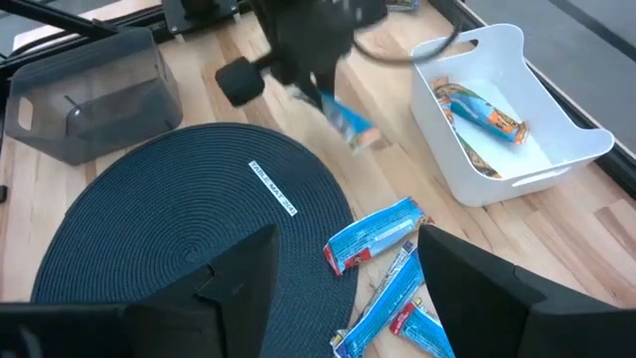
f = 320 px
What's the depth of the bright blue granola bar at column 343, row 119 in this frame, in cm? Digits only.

35.5

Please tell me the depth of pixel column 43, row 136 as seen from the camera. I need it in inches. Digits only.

15.9

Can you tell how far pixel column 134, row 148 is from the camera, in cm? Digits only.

45.8

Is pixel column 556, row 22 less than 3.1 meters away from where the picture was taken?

Yes.

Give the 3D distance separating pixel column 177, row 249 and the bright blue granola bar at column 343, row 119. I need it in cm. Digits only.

24.5

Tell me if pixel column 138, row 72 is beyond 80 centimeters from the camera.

No.

